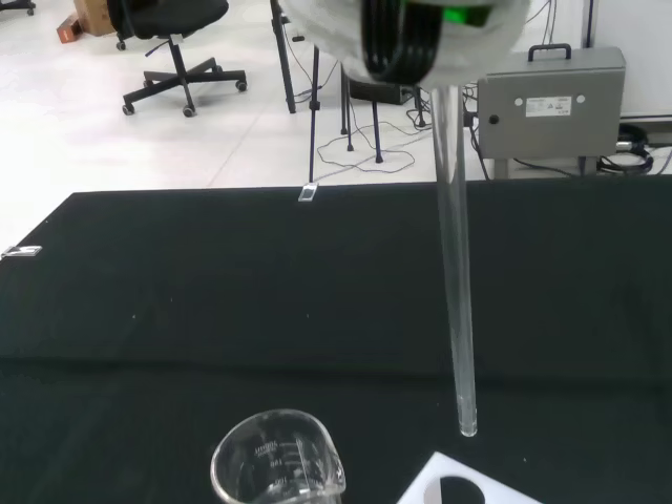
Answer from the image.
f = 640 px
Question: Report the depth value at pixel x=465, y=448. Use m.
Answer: 0.461

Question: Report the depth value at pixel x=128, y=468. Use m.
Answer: 0.484

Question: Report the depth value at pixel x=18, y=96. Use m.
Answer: 3.894

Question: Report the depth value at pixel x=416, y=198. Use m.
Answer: 0.775

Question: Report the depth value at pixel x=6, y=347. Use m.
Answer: 0.626

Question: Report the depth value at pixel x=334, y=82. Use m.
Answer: 3.389

